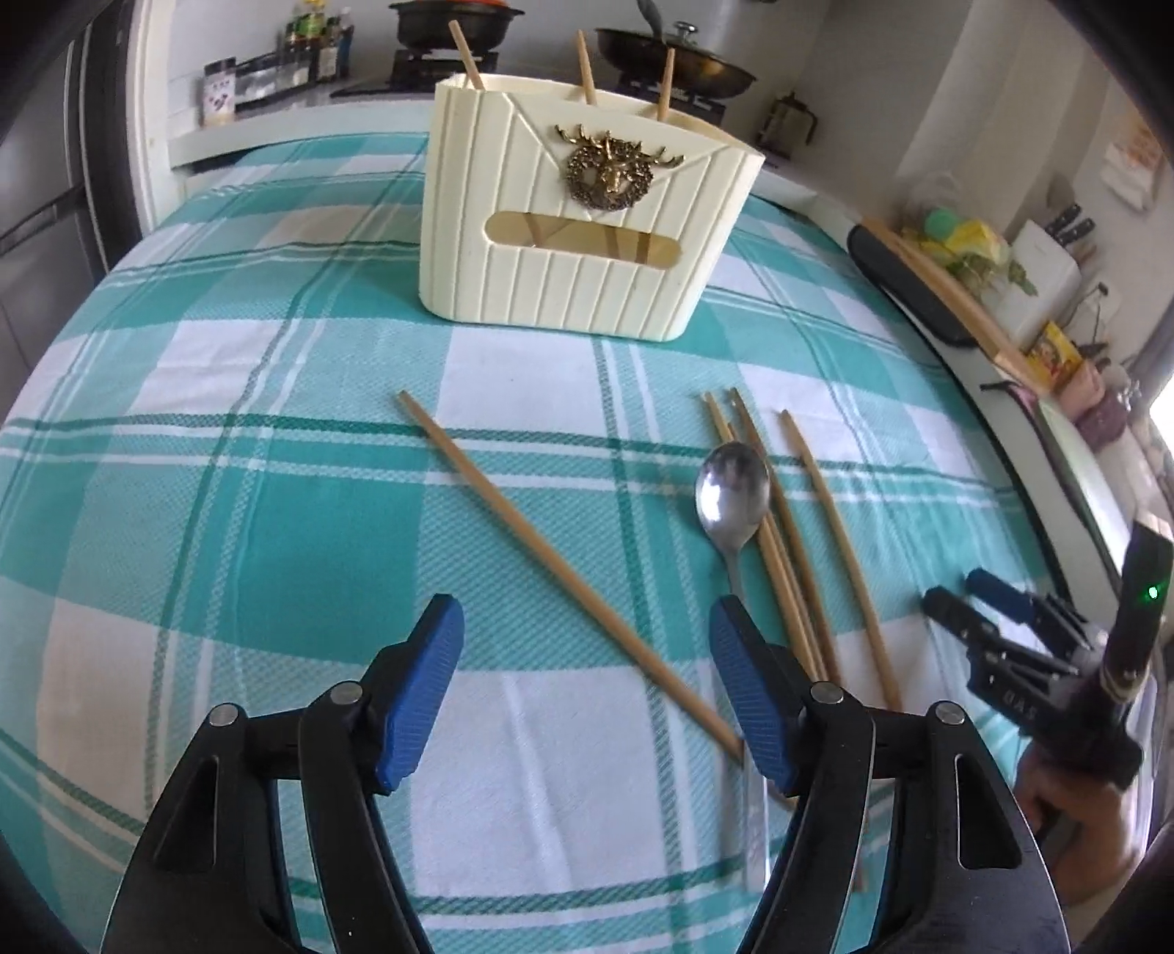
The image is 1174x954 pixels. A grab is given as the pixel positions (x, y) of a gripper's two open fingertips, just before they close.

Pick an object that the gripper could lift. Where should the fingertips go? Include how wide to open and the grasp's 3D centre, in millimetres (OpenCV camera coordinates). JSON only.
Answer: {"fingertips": [[659, 487], [781, 499]], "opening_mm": 62, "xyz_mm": [61, 3, 190]}

